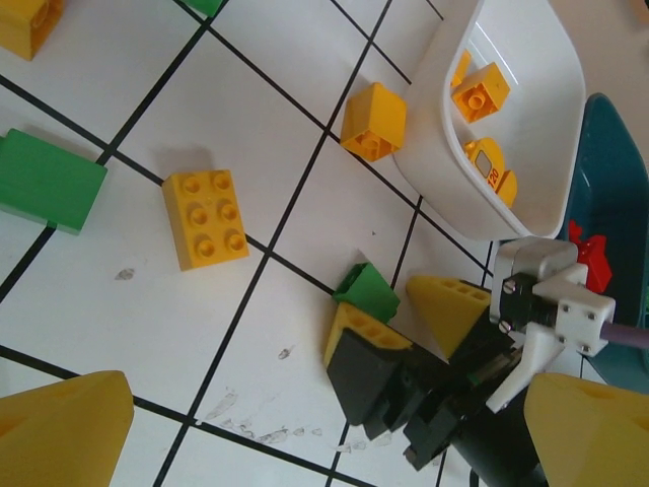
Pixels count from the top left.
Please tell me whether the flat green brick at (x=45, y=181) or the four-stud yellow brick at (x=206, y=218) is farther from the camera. The farther one is the four-stud yellow brick.
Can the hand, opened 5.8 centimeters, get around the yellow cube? yes
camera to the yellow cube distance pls Estimated at 26.5 centimeters.
